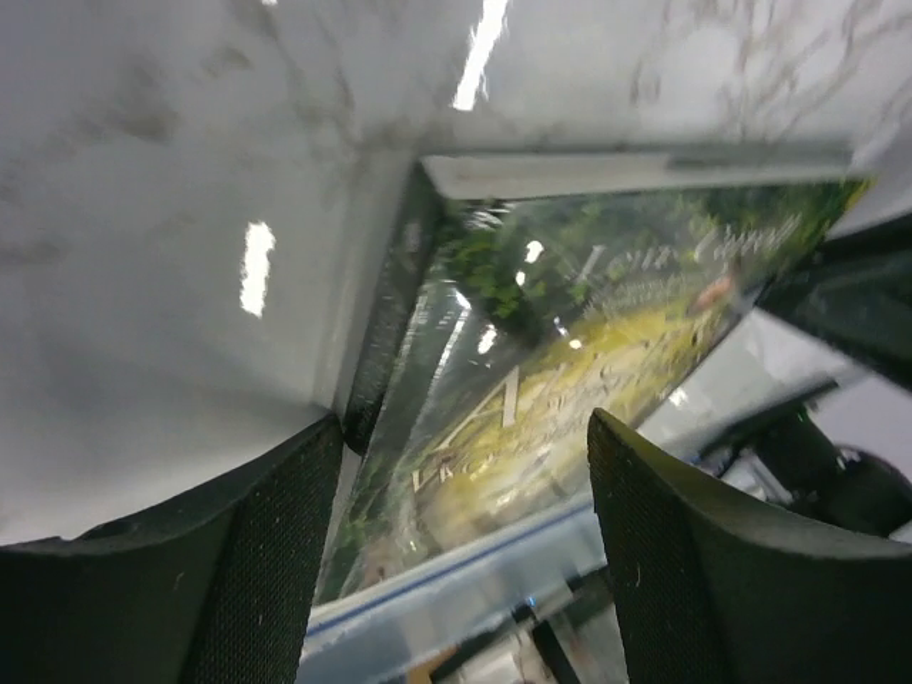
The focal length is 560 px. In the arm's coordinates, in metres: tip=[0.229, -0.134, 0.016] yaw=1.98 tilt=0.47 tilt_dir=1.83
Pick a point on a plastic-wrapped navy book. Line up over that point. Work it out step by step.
Plastic-wrapped navy book: pixel (536, 305)
Going straight down, the gripper lands at: (458, 414)
Offset right in the image ~ 0.019 m
Offset up in the image ~ 0.038 m
Image right, in the arm's axes = (cos(yaw), sin(yaw)) = (cos(1.98), sin(1.98)) = (-0.398, 0.917)
Image up, in the arm's axes = (-sin(yaw), cos(yaw)) = (-0.917, -0.398)
Move = offset right * image right + offset up * image up = 0.019 * (-0.398, 0.917) + 0.038 * (-0.917, -0.398) = (-0.042, 0.002) m
Target = tip + move = (0.229, -0.134) + (-0.042, 0.002) = (0.187, -0.132) m
Length of the move = sqrt((-0.042)**2 + 0.002**2) = 0.042 m
Already lined up (within 0.02 m)? 0.042 >= 0.02, so no
